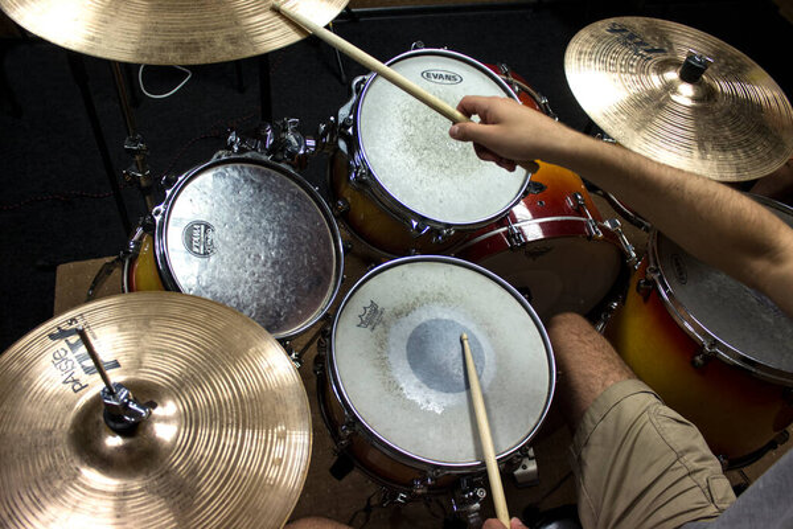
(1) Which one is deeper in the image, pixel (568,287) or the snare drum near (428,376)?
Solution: pixel (568,287)
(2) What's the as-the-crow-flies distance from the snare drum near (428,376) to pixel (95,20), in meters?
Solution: 0.68 metres
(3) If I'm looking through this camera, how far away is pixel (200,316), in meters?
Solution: 1.08 metres
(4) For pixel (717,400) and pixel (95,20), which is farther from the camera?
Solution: pixel (717,400)
